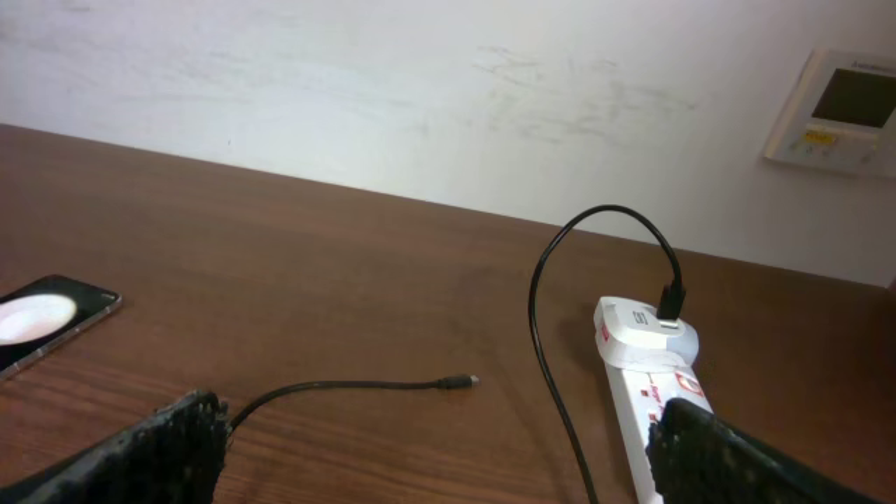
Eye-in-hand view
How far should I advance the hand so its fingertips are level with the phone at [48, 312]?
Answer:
Looks like 21.0 cm.
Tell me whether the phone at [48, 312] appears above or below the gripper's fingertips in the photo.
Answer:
In the photo, the phone at [48, 312] is above the gripper's fingertips.
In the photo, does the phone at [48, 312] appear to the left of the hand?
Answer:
Yes.
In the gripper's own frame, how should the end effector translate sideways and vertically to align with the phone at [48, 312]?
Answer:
It's 29.4 cm left and 10.9 cm down in the gripper's frame.
